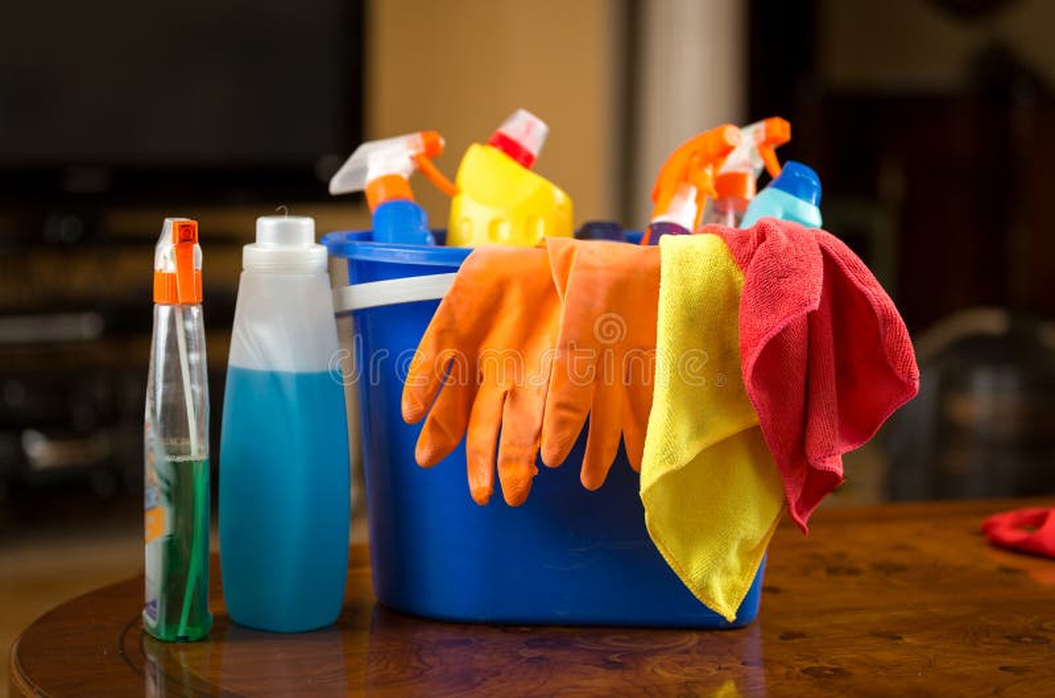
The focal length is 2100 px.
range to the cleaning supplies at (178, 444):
1.33 m.
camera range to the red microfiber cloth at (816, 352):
1.31 m.
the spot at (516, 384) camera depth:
1.34 m.
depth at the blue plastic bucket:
1.41 m.
